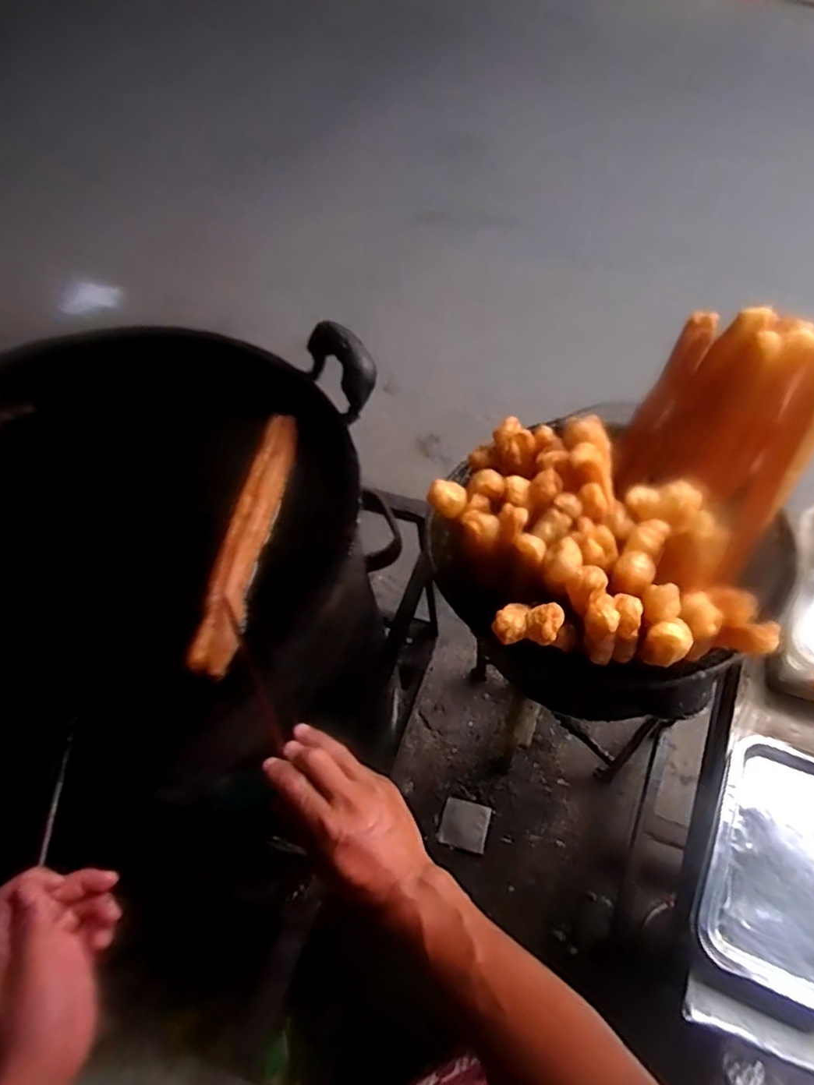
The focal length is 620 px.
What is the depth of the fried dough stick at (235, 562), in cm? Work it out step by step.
Edge pixels: (283, 415), (205, 676)
True size ~ 32.3 cm
Apparent size = sqrt((283 - 205)**2 + (676 - 415)**2) = 272 px
Distance from the camera = focal length * true size / apparent size = 620 * 32.3 / 272 = 73.6 cm
